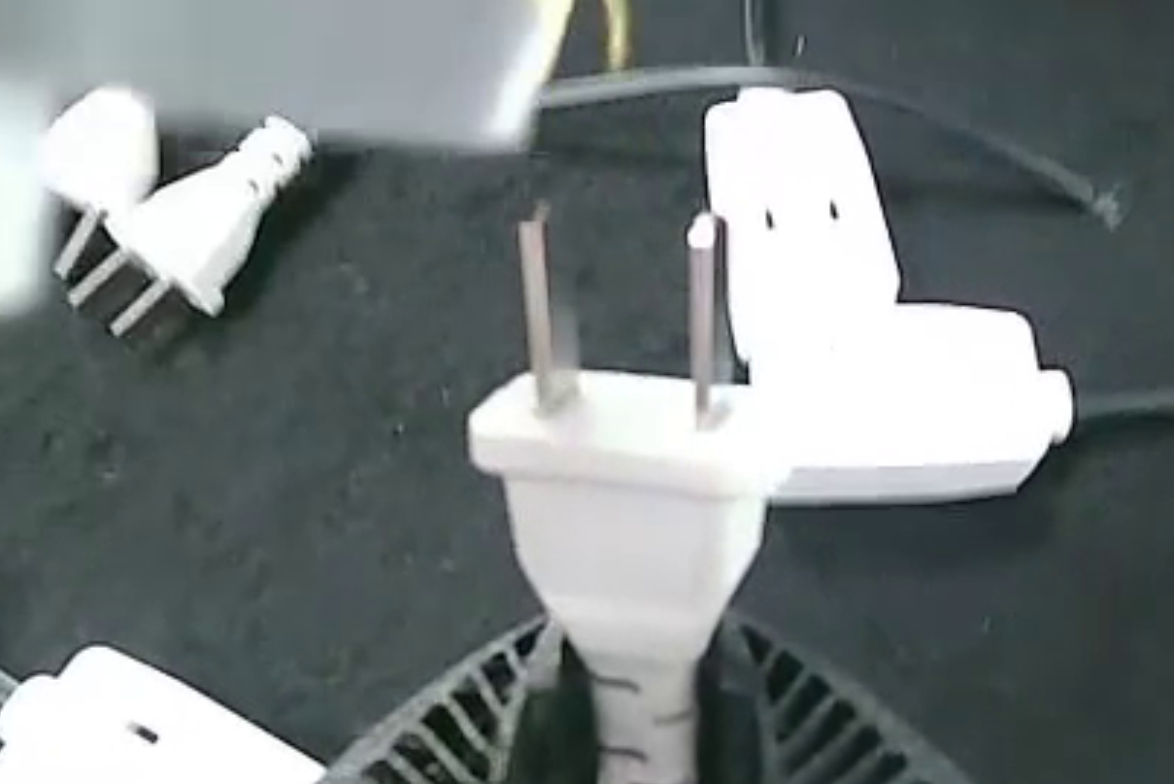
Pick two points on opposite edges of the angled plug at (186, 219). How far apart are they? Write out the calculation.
Actual size ≈ 2.1 cm
Endpoints: (149, 198), (245, 253)
Size in the image = √((245 - 149)² + (253 - 198)²) = 111 px
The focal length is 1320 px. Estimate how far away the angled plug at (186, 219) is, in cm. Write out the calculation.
Depth = focal length · actual size / size in the image = 1320 · 2.1 / 111 = 25.0 cm
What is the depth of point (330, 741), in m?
0.220
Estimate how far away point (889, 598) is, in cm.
23.3
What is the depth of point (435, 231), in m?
0.265
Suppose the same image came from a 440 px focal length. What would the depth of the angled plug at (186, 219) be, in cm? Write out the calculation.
Depth = focal length · actual size / size in the image = 440 · 2.1 / 111 = 8.3 cm
